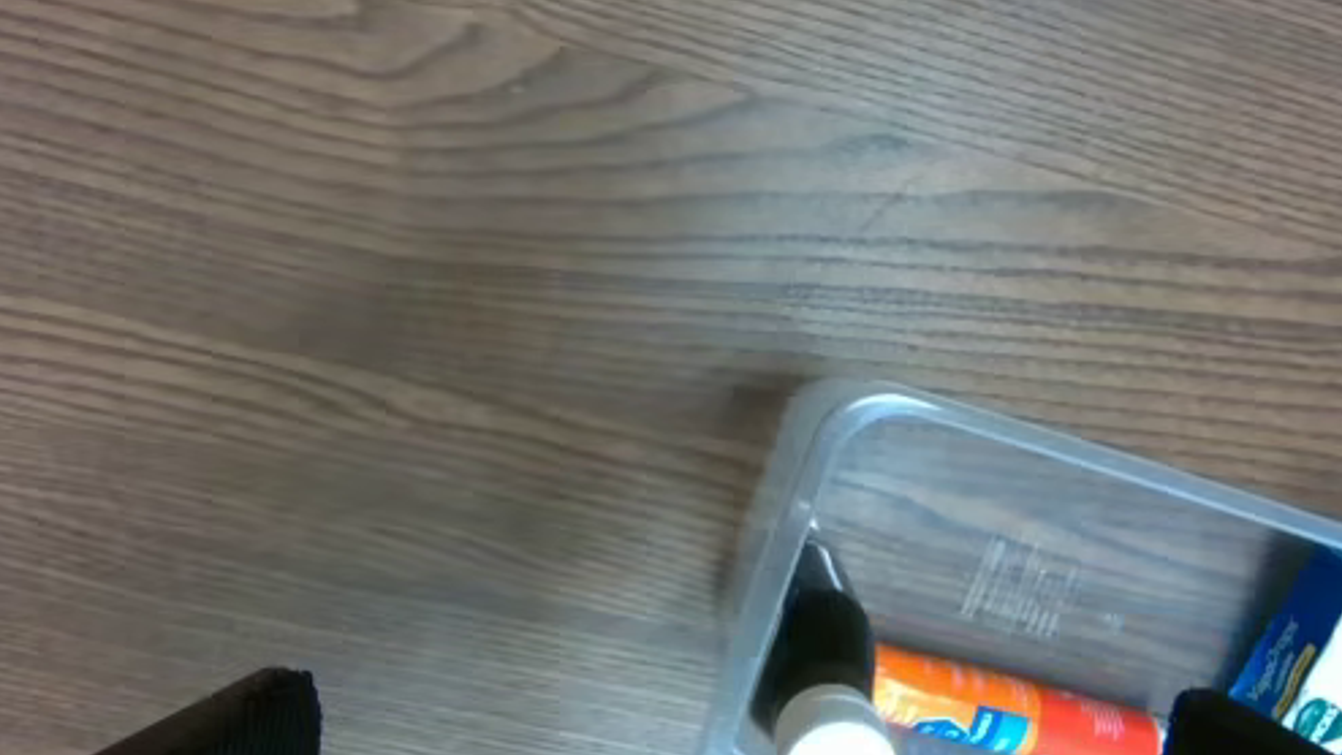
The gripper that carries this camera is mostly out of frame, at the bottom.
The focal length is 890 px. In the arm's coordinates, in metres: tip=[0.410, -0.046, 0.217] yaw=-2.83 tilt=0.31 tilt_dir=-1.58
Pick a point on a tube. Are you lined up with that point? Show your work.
Tube: pixel (1006, 723)
Spot straight below the gripper: (671, 403)
Gap right in the picture ≈ 0.118 m
Gap up in the picture ≈ -0.113 m
Picture right, in the arm's axes = (cos(yaw), sin(yaw)) = (cos(-2.83), sin(-2.83)) = (-0.952, -0.307)
Picture up, in the arm's axes = (-sin(yaw), cos(yaw)) = (0.307, -0.952)
Move = gap right * picture right + gap up * picture up = 0.118 * (-0.952, -0.307) + (-0.113) * (0.307, -0.952) = (-0.147, 0.071) m
New position = tip + move = (0.410, -0.046) + (-0.147, 0.071) = (0.263, 0.025) m
Length of the move = sqrt((-0.147)^2 + 0.071^2) = 0.163 m
Lined up (within 0.02 m)? 0.163 >= 0.02, so no
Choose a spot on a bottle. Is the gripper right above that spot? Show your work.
Bottle: pixel (829, 737)
Spot straight below the gripper: (671, 403)
Gap right in the picture ≈ 0.035 m
Gap up in the picture ≈ -0.067 m
Picture right, in the arm's axes = (cos(yaw), sin(yaw)) = (cos(-2.83), sin(-2.83)) = (-0.952, -0.307)
Picture up, in the arm's axes = (-sin(yaw), cos(yaw)) = (0.307, -0.952)
Move = gap right * picture right + gap up * picture up = 0.035 * (-0.952, -0.307) + (-0.067) * (0.307, -0.952) = (-0.054, 0.053) m
New position = tip + move = (0.410, -0.046) + (-0.054, 0.053) = (0.356, 0.007) m
Length of the move = sqrt((-0.054)^2 + 0.053^2) = 0.076 m
Lined up (within 0.02 m)? 0.076 >= 0.02, so no
